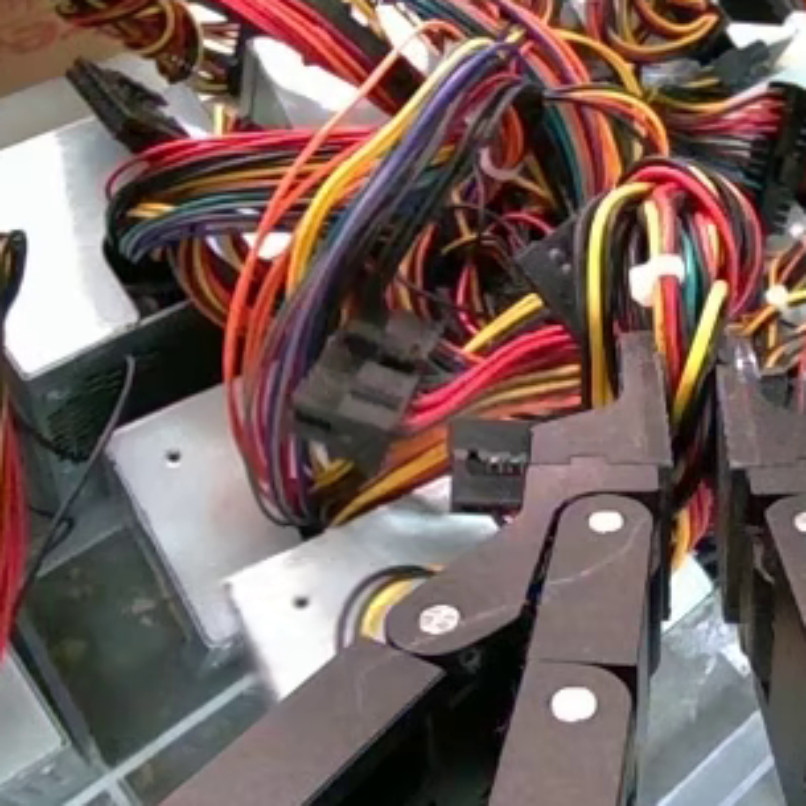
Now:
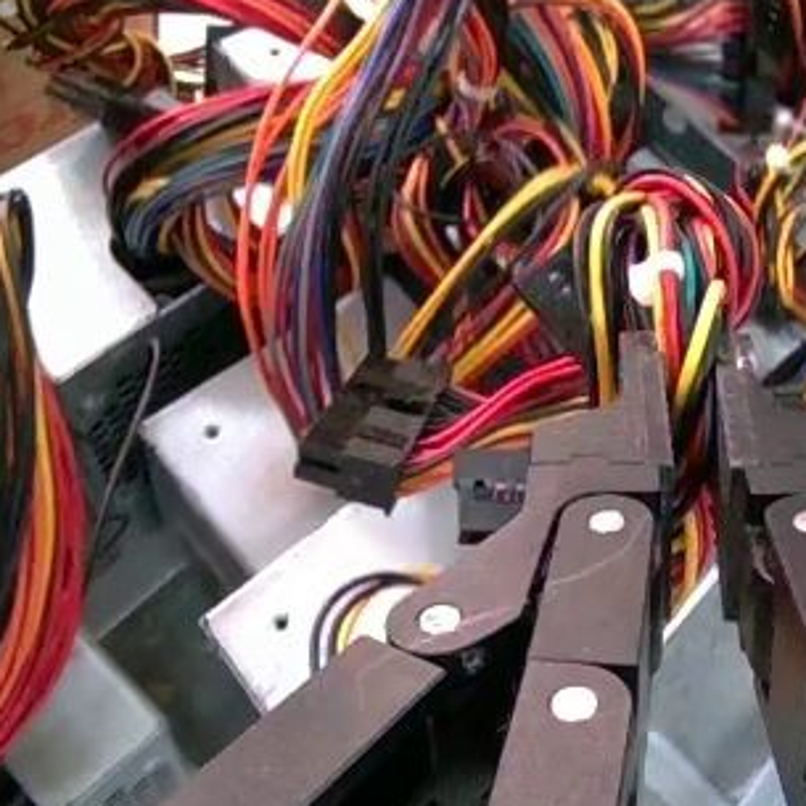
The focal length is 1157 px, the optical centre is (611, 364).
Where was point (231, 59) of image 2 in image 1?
[261, 61]
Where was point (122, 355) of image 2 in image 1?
[96, 358]
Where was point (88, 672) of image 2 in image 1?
[5, 681]
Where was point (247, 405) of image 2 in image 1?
[212, 430]
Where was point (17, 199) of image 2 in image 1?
[14, 240]
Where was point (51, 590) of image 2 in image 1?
out of view
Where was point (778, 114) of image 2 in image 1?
[792, 223]
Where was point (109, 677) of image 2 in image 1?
[23, 686]
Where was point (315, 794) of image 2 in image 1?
on the gripper
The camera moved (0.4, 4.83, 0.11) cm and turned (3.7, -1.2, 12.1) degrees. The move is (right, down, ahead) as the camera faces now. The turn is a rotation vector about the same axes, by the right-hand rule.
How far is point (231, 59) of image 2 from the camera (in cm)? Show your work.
In image 1: (261, 61)
Lens distortion: small
With the camera's turn undone = (261, 61) rotated by (-3.7, 1.2, -12.1) degrees = (245, 216)
Parallax in y = 216 - 59 = 157 px
Pixels from centre = 216 - 364 = -148 px
Depth = (focal length · move down - pixels from centre · move ahead) / parallax = (1157 · 4.83 - (-148) · 0.11) / 157 = (5588.31 - (-16.28)) / 157 = 5604.59 / 157 = 35.7 cm
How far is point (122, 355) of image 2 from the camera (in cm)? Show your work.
In image 1: (96, 358)
Lens distortion: small
With the camera's turn undone = (96, 358) rotated by (-3.7, 1.2, -12.1) degrees = (140, 537)
Parallax in y = 537 - 355 = 182 px
Pixels from centre = 537 - 364 = 173 px
Depth = (focal length · move down - pixels from centre · move ahead) / parallax = (1157 · 4.83 - 173 · 0.11) / 182 = (5588.31 - 19.03) / 182 = 5569.28 / 182 = 30.6 cm
